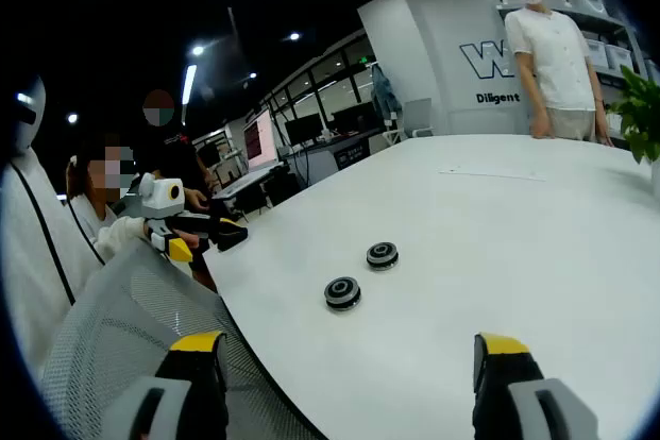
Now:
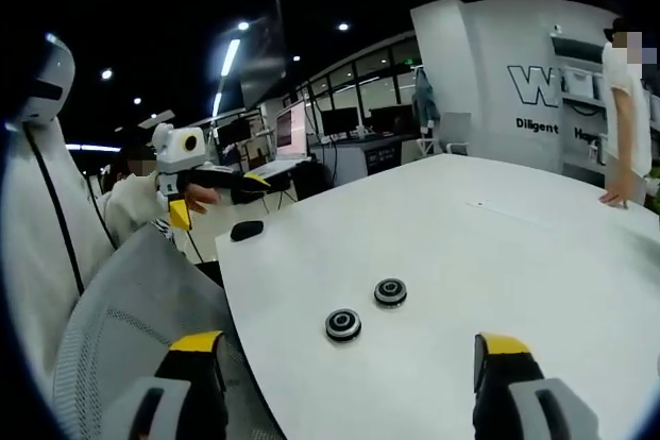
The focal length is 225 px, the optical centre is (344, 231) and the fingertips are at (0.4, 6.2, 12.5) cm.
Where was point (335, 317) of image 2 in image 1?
[333, 285]
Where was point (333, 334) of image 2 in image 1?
[332, 301]
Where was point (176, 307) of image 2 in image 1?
[173, 311]
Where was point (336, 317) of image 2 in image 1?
[334, 285]
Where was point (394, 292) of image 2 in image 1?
[385, 253]
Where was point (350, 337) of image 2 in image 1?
[350, 303]
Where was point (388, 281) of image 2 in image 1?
[378, 245]
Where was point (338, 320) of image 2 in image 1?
[336, 288]
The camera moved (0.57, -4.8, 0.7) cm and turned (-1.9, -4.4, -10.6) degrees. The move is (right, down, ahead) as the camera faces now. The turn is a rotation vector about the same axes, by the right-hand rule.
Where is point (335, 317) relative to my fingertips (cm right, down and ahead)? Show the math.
Same point in image 1: (333, 285)
Lens distortion: too large to triangulate
Depth by eye ≈ 25.7 cm
Right of the camera ≈ -1.1 cm
Down from the camera ≈ 10.3 cm
From the fingertips = (right, down, depth) − fingertips = (-1.1, 10.3, 25.7) − (0.4, 6.2, 12.5) = (-1.5, 4.1, 13.2) cm
If I closed now, would that point be between the fingertips? no
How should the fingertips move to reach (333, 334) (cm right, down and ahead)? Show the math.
Same point in image 1: (332, 301)
Lens distortion: too large to triangulate
Depth by eye ≈ 24.0 cm
Right of the camera ≈ -1.3 cm
Down from the camera ≈ 11.9 cm
From the fingertips = (right, down, depth) − fingertips = (-1.3, 11.9, 24.0) − (0.4, 6.2, 12.5) = (-1.7, 5.7, 11.5) cm
If I closed now, would that point be between the fingertips? no
